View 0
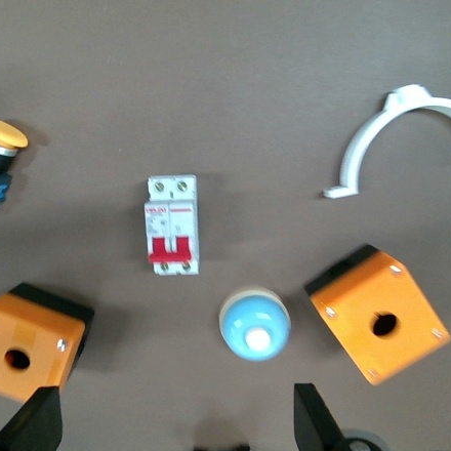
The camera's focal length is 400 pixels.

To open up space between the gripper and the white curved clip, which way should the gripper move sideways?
left
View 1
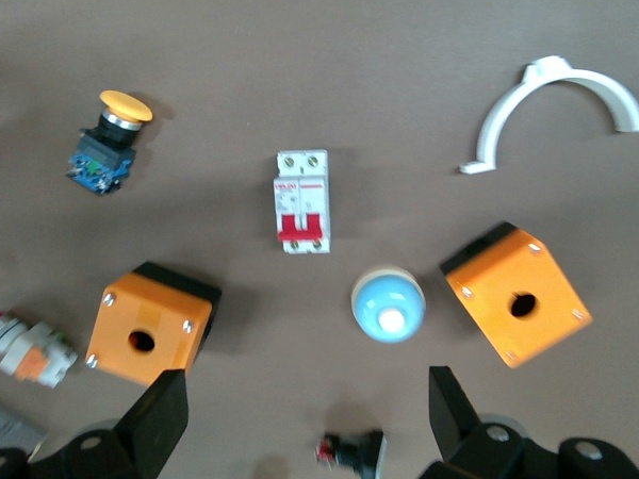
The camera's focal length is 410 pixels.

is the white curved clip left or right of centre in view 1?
right
